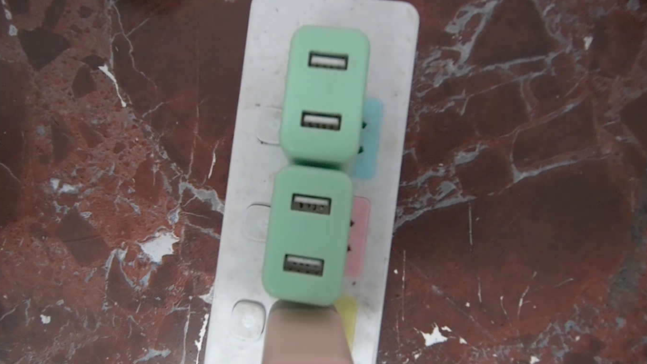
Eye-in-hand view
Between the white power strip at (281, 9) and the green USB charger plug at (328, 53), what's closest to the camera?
Looks like the green USB charger plug.
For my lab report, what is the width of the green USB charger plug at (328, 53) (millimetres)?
Looks like 25 millimetres.
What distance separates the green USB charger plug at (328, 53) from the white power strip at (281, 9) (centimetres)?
The distance is about 6.4 centimetres.
